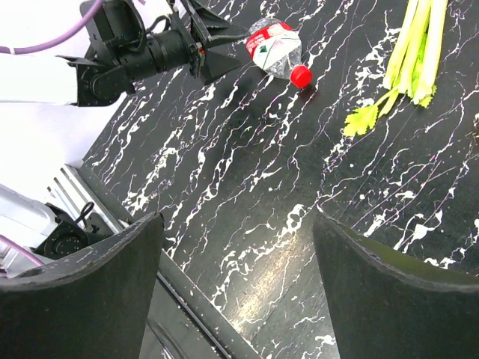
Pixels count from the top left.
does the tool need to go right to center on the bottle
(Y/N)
Y
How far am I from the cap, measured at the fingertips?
14.8 inches
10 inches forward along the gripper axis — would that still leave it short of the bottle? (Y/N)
Y
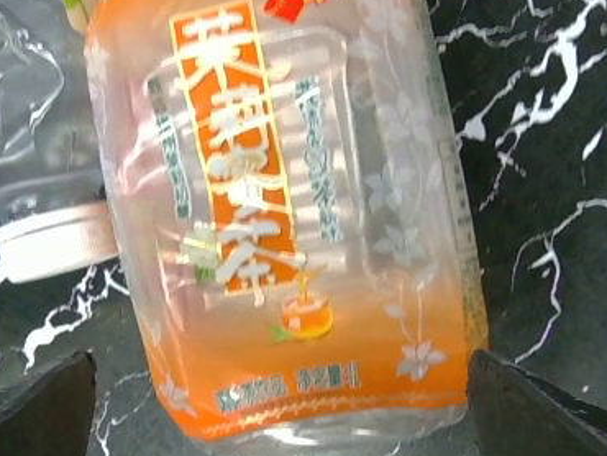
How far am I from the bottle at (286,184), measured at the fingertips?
1.9 inches
